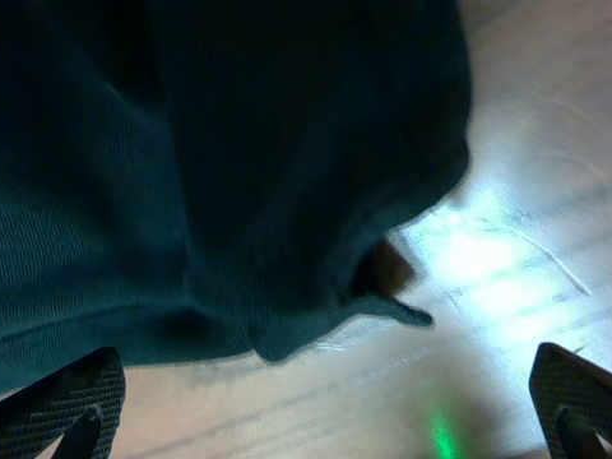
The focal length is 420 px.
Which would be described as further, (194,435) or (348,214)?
(194,435)

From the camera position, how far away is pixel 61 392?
7.8 cm

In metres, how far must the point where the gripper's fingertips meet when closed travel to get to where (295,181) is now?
0.047

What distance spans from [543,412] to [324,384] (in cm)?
8.7

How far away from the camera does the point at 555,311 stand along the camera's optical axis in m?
0.134

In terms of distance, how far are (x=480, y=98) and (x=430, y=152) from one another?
16 mm

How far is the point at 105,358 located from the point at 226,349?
2.27 inches

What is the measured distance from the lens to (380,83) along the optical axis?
0.093 m

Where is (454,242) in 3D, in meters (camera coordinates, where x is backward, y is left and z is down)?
(-0.119, -0.044, 0.004)

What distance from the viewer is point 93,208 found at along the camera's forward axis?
0.115 metres

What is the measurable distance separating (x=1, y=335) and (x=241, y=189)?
0.104 meters

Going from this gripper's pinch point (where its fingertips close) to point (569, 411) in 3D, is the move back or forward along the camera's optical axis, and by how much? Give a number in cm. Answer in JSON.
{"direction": "back", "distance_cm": 1.7}

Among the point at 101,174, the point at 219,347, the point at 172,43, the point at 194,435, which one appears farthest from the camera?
the point at 194,435

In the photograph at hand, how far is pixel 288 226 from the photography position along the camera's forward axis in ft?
0.336

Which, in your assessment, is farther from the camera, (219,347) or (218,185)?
(219,347)

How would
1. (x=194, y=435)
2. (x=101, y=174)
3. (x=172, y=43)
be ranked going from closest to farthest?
(x=172, y=43)
(x=101, y=174)
(x=194, y=435)

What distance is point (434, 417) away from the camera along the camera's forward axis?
17.1cm

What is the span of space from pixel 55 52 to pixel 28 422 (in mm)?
75

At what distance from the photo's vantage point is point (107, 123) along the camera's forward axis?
102mm

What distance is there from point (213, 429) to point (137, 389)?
1.50 inches

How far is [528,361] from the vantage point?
14.8cm

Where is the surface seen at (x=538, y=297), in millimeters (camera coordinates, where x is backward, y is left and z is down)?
(-130, -76, 22)

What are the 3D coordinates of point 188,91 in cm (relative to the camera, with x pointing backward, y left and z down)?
(-9.0, 2.5, -3.0)

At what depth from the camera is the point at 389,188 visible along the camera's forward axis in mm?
104

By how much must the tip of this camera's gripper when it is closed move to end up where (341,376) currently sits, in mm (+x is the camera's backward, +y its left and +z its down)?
(-62, -9, 21)

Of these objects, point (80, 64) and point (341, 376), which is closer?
point (80, 64)

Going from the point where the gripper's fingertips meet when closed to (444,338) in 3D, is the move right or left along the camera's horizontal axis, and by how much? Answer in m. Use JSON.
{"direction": "right", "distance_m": 0.045}
